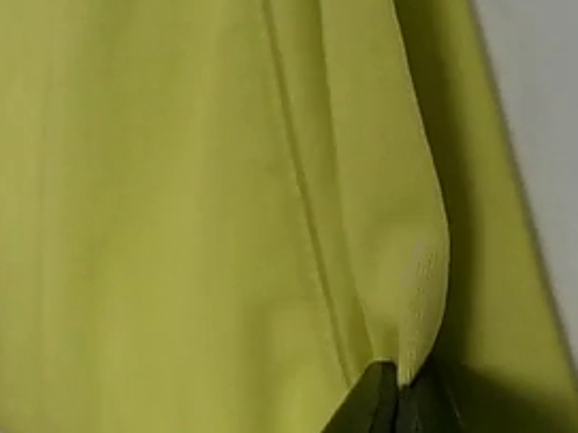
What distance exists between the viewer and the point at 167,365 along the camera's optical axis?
193mm

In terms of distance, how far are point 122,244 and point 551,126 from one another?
107mm

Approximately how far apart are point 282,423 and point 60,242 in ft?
0.247

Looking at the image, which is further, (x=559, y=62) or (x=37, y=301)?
(x=37, y=301)

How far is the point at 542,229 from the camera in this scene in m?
0.128

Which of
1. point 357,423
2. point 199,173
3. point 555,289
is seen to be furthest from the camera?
point 199,173

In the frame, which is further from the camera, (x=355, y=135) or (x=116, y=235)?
(x=116, y=235)

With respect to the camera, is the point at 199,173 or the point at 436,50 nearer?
the point at 436,50

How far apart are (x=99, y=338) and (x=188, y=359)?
3.5 cm

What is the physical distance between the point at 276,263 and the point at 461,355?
4.0 centimetres

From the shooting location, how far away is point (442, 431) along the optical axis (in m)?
0.103

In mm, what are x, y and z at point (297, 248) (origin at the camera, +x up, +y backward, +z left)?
(-6, -156, -2)

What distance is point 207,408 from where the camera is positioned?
0.600 ft

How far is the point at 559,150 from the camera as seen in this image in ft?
0.403

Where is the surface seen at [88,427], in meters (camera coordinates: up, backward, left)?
(-0.055, -0.227, 0.051)

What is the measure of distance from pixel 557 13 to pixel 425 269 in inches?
1.74

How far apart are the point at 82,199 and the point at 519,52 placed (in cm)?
11.2

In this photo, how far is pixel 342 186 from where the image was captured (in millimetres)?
145

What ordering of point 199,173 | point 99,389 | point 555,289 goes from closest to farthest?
point 555,289 → point 199,173 → point 99,389

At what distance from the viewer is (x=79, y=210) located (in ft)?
0.664

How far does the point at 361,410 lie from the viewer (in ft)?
0.371

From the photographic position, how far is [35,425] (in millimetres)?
256

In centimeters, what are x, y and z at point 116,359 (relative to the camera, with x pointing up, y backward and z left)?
(-3.4, -20.8, 4.0)
